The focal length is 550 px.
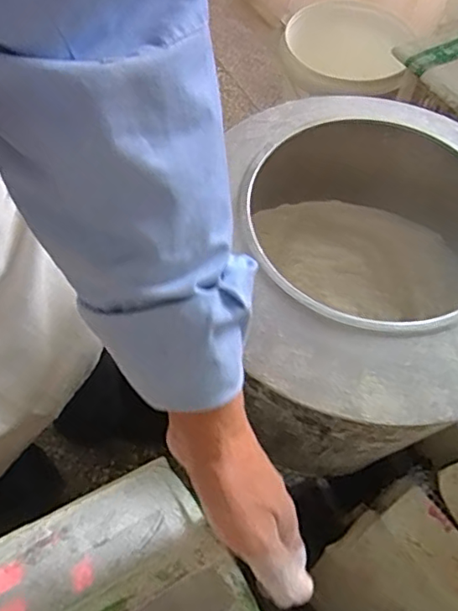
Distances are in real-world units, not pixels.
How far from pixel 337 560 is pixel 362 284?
32.5 cm

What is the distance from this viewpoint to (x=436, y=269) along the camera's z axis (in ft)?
2.230

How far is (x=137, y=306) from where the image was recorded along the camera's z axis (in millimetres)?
301

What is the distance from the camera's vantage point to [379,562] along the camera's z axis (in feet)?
2.191

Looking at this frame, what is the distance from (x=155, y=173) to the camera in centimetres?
25.1

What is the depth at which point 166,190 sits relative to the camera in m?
0.258

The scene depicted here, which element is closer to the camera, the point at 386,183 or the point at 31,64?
the point at 31,64

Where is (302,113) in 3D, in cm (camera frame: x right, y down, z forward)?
(7.6, -20.0, 55.0)

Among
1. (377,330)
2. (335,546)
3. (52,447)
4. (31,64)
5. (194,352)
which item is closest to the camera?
(31,64)

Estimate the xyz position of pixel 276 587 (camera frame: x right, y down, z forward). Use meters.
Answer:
(0.027, 0.159, 0.345)

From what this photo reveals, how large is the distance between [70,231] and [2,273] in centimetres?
30.4

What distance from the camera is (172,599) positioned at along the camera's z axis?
0.392 meters

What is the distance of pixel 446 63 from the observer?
2.683 ft

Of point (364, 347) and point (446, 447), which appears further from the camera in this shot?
point (446, 447)

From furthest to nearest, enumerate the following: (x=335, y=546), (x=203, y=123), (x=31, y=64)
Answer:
(x=335, y=546), (x=203, y=123), (x=31, y=64)

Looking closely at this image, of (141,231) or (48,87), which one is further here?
(141,231)

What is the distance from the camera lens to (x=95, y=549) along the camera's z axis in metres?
0.451

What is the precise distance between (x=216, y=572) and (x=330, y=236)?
437 millimetres

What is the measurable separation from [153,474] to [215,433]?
191mm

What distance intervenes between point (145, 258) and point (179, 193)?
3.7 centimetres

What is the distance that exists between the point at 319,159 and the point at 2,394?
48.5cm

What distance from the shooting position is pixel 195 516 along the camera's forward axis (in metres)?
0.449

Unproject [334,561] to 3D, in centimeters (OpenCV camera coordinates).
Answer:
(12.4, 29.6, 70.3)
